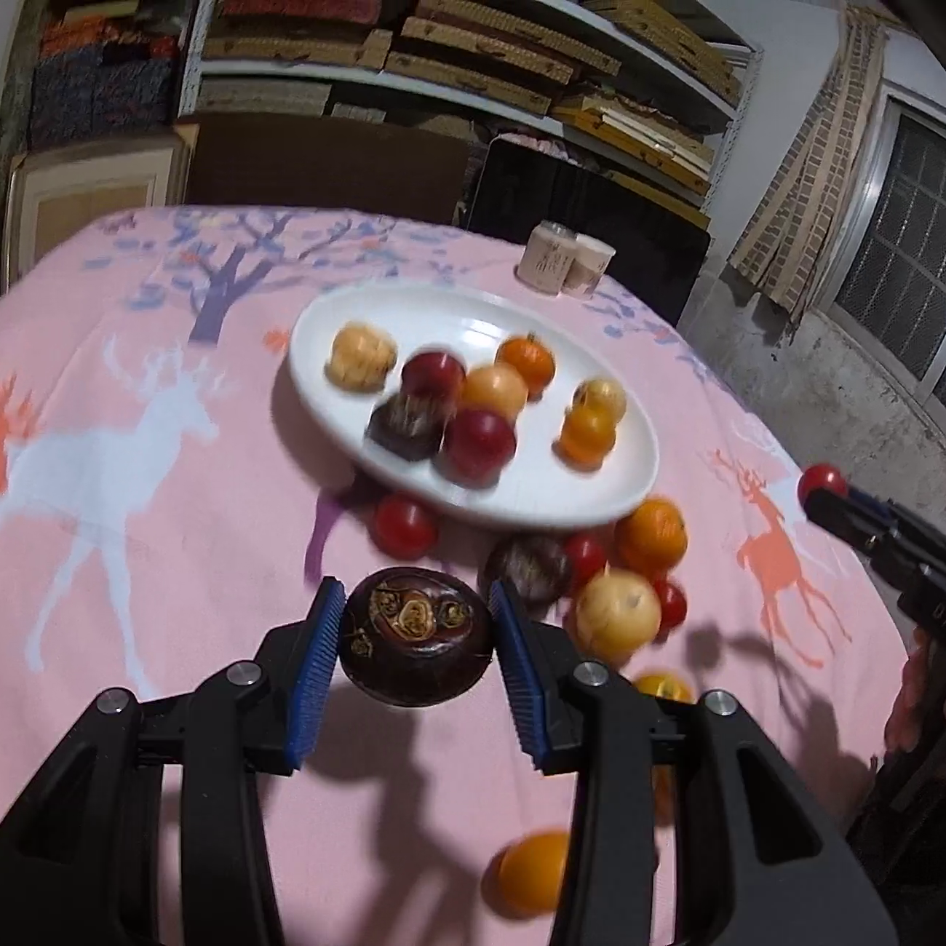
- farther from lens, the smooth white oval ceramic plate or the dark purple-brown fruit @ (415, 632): the smooth white oval ceramic plate
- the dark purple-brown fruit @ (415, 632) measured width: 3.9 cm
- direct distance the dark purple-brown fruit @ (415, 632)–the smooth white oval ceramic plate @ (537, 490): 16.8 cm
